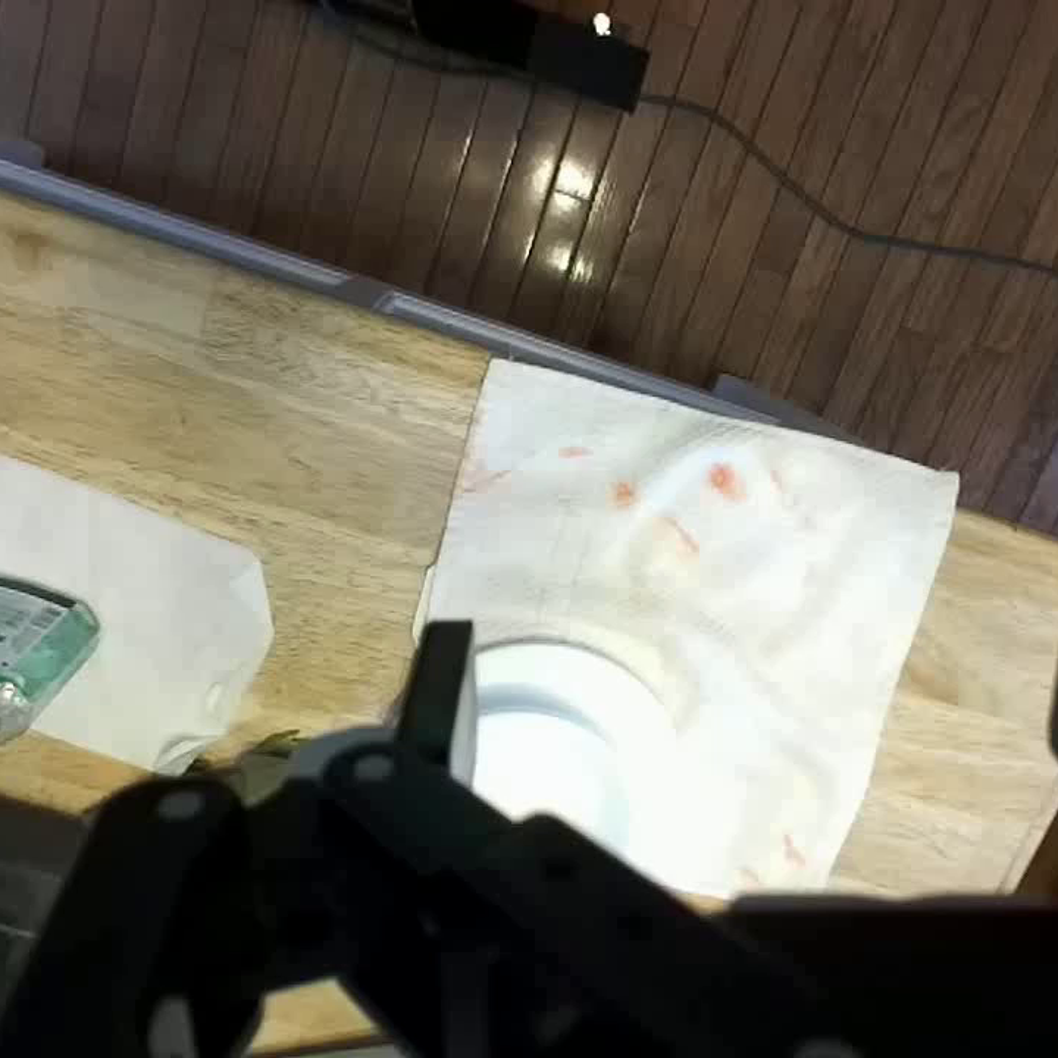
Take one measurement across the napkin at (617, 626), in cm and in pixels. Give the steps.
Physical span ≈ 26.9 cm
Endpoints: (432, 577), (889, 700)
Apparent span = √((889 - 432)² + (700 - 577)²) = 473 px
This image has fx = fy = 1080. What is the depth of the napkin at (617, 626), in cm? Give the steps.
Depth = focal length · physical span / apparent span = 1080 · 26.9 / 473 = 61.4 cm
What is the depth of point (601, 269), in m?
1.453
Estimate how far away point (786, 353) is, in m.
1.504
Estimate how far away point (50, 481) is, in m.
0.556
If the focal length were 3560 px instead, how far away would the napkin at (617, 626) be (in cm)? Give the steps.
Depth = focal length · physical span / apparent span = 3560 · 26.9 / 473 = 202.5 cm
